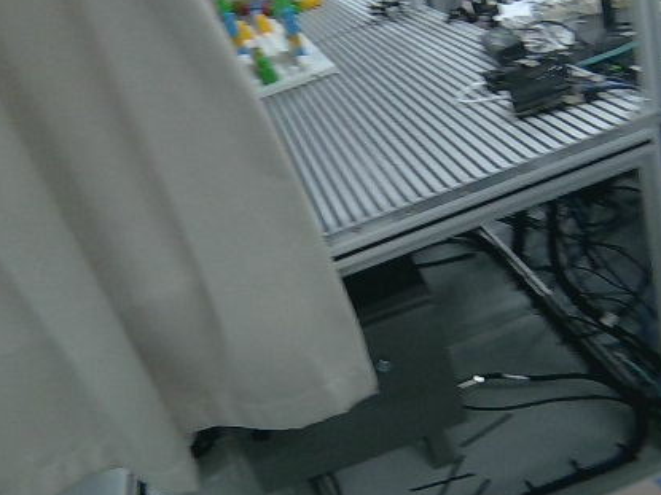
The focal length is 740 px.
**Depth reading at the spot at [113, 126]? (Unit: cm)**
63.7

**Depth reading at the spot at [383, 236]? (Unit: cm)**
95.2

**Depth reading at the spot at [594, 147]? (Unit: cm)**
95.7

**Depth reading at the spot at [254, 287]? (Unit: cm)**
69.7

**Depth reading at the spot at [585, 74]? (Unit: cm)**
108.9

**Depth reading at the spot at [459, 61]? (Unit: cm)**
138.5

